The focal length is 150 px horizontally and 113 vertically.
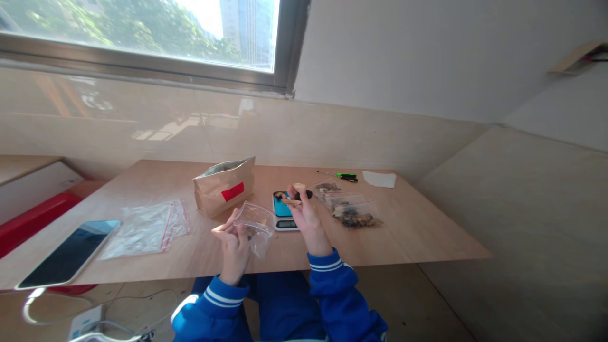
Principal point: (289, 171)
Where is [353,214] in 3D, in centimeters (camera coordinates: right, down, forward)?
(20.6, 18.4, 49.1)

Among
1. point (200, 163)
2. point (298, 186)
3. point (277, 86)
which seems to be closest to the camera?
point (298, 186)

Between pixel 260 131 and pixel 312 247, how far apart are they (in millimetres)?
555

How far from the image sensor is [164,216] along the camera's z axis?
1.392 feet

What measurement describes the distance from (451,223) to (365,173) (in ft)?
1.271

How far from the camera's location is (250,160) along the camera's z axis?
1.348 ft

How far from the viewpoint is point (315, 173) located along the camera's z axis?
2.367ft

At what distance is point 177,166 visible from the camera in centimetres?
63.6

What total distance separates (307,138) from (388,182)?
1.559 ft

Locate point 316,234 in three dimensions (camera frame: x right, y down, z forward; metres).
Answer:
(0.054, 0.172, 0.311)

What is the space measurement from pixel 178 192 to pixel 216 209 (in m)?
0.193

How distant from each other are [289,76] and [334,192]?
537mm

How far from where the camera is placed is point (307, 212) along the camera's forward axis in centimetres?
33.9

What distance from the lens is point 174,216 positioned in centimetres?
43.3

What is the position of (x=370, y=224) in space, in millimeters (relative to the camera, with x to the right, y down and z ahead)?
(259, 227, 490)

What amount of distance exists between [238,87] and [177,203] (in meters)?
0.516

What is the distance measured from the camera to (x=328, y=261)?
0.935 feet

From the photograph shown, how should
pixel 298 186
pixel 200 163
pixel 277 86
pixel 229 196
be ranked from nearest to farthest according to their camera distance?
pixel 298 186 → pixel 229 196 → pixel 277 86 → pixel 200 163

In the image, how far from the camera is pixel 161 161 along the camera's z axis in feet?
2.136

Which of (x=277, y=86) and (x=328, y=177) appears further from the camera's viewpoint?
(x=328, y=177)

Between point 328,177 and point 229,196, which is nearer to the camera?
point 229,196

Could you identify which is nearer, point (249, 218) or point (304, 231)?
point (304, 231)

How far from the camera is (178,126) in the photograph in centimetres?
199.7
